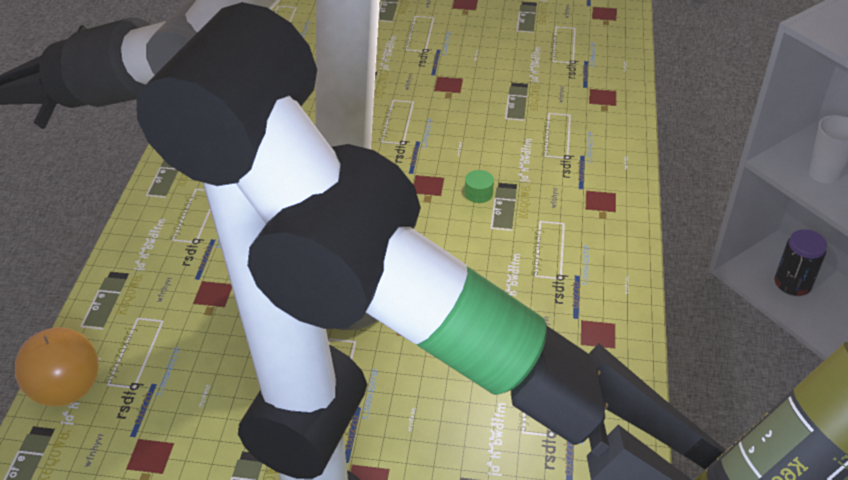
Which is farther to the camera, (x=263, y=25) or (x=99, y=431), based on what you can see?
(x=99, y=431)

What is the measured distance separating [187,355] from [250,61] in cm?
54.6

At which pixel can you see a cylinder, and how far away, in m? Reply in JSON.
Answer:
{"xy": [479, 186], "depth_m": 1.150}

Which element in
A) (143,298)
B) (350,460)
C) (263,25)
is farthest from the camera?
(143,298)

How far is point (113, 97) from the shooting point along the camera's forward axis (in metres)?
0.910

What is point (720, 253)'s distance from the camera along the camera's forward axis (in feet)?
6.933

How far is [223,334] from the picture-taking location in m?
1.023

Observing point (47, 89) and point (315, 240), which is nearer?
point (315, 240)

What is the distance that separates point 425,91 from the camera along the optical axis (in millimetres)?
1317

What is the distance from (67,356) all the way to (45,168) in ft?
5.294

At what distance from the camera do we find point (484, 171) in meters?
1.168

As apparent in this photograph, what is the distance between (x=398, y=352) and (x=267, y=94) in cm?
52.3

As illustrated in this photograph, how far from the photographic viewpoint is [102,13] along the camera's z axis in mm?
2888

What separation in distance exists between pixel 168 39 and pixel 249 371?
13.31 inches

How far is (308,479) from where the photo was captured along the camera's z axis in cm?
73.2

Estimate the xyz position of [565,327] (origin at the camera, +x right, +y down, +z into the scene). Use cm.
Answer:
(14.5, 9.0, 102.9)

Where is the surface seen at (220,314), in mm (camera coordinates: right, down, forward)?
(-212, 77, 1042)

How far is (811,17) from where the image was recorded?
173.6 cm
